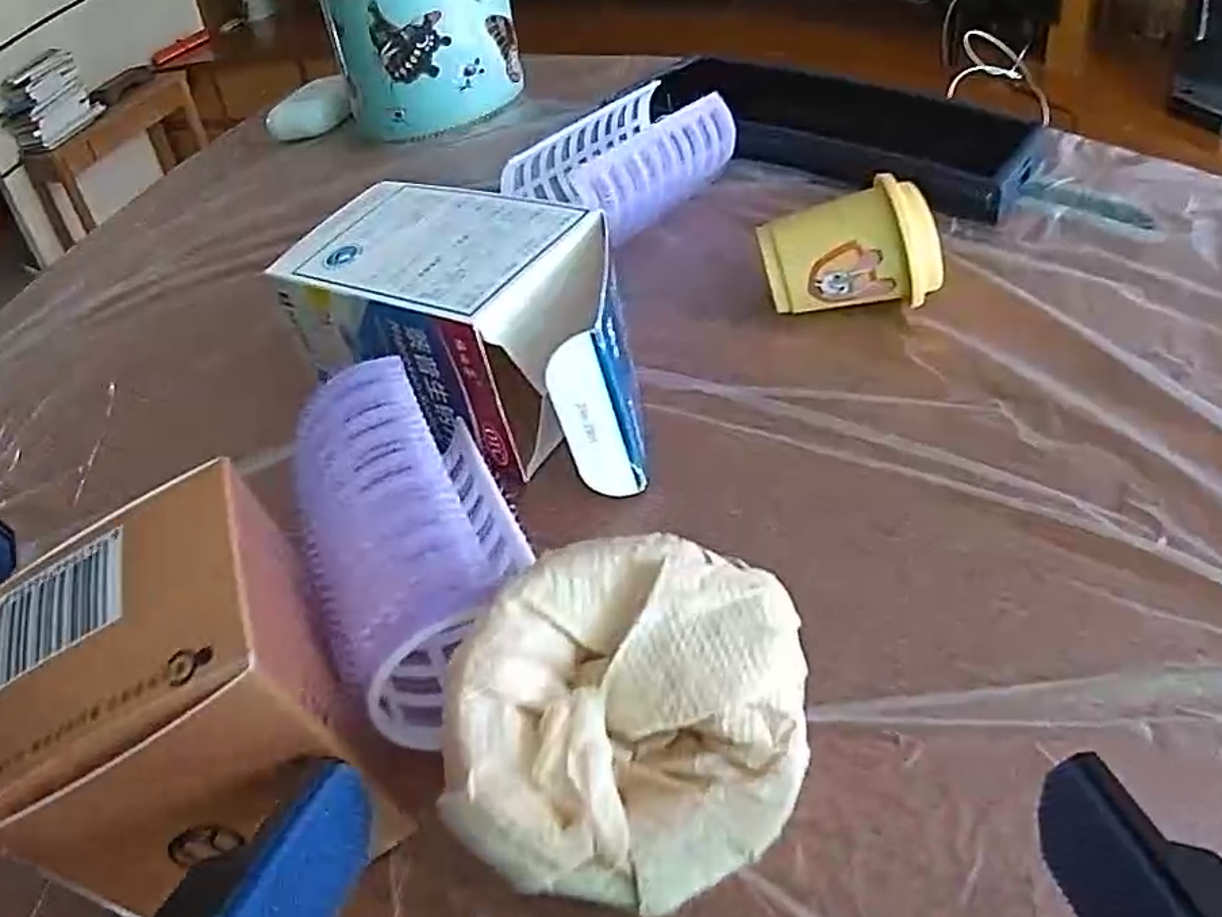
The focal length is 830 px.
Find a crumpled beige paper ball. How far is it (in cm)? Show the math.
Pixel: (631, 714)
Edges: (617, 906), (638, 535)
Span in pixels = √((638 − 617)² + (906 − 535)²) = 372 px
Real span ≈ 5.2 cm
Distance = focal length × real span / span in pixels = 830 × 5.2 / 372 = 11.6 cm
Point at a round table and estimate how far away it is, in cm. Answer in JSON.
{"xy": [1159, 579], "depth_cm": 15.1}
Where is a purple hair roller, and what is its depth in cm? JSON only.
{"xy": [408, 538], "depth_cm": 12.3}
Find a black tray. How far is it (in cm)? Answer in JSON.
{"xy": [848, 139], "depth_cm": 25.1}
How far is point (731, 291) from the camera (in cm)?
21.9
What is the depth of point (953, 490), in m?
0.170
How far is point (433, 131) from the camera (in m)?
0.315
